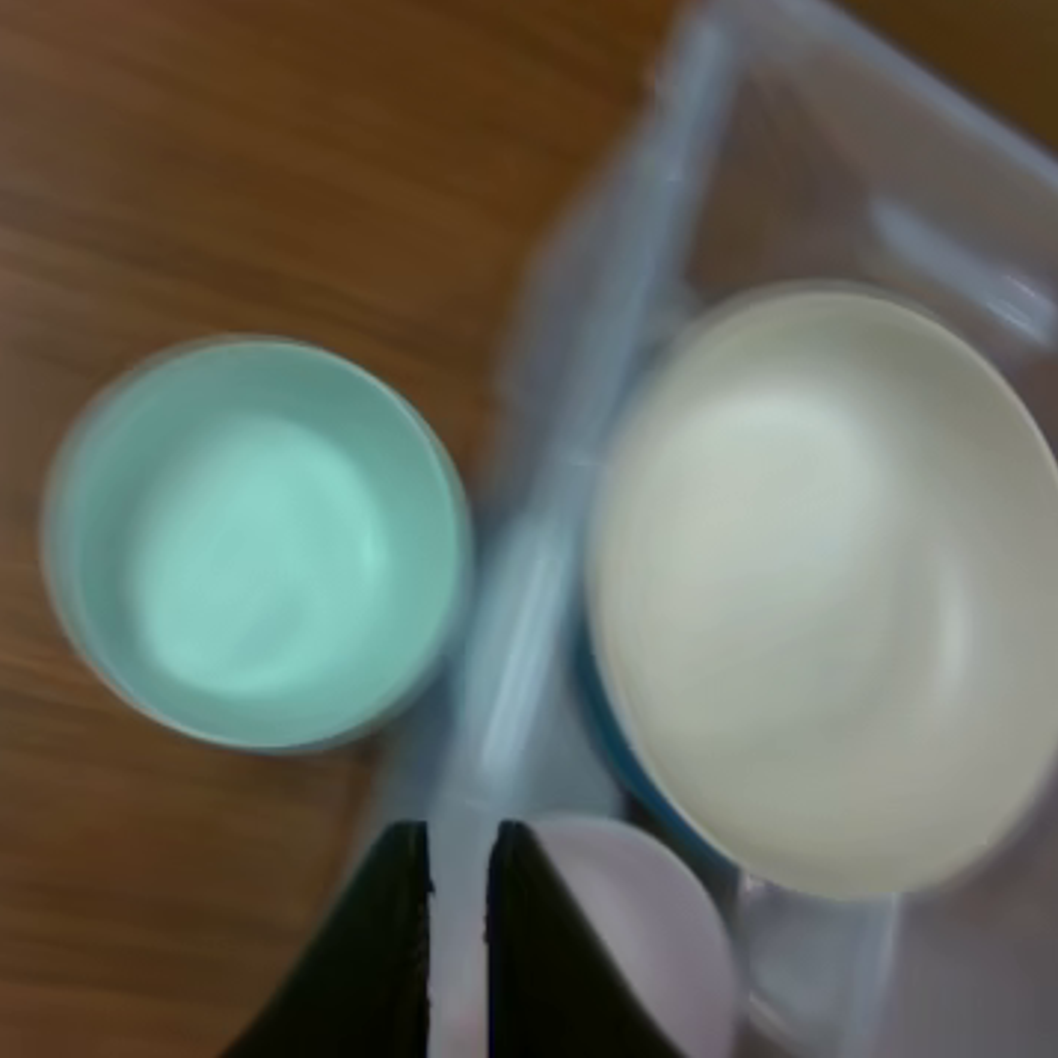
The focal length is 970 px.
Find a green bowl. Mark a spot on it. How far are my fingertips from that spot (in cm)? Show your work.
Where the fingertips would meet: at (456, 868), depth ≈ 9.5 cm
Green bowl: at (259, 526), depth ≈ 32.7 cm
Ahead = object depth - fingertip depth = 32.7 - 9.5 = 23.2 cm
Right of the fingertips ≈ -6.9 cm
Down from the fingertips ≈ -3.4 cm
Distance = √(ahead² + right² + down²) = √(23.2² + (-6.9)² + (-3.4)²) = 24.4 cm
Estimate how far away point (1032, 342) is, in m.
0.351
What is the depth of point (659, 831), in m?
0.360
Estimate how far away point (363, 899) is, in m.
0.075
